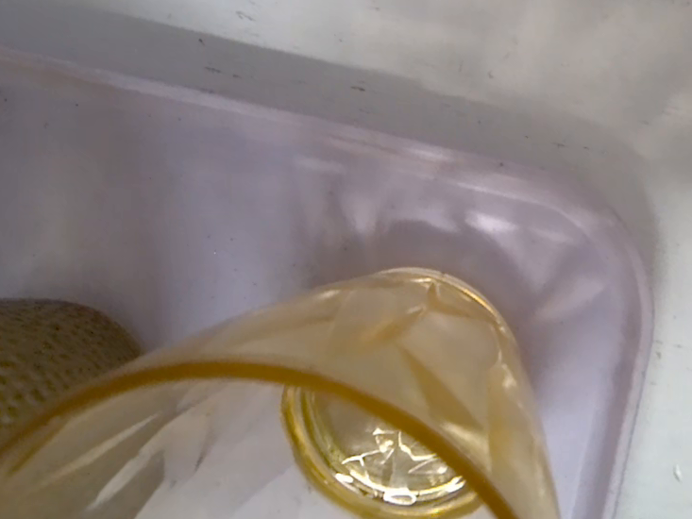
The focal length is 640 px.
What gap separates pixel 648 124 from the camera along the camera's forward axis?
143 mm

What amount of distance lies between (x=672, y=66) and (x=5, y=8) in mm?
167

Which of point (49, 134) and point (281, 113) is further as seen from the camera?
point (49, 134)

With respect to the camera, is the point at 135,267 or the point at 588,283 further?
the point at 135,267

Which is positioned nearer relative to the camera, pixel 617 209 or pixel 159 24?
pixel 617 209

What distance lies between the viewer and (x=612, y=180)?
14.8cm

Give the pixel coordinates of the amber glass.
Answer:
(380,439)

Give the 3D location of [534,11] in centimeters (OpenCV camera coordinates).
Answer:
(4.5, -5.7, 14.8)

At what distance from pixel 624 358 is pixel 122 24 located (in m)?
0.15

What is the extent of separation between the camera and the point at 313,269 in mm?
176

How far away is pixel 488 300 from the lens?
0.533 feet

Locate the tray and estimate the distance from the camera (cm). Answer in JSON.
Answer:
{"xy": [48, 156], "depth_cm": 19.2}

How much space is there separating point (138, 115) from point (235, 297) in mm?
49

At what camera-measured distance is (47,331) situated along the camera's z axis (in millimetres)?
169

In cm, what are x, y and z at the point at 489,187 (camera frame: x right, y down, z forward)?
(3.6, -1.7, 15.7)

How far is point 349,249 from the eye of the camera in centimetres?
17.2

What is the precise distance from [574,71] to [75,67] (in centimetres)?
11.7

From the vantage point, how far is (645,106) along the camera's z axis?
0.14 meters

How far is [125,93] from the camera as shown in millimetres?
182
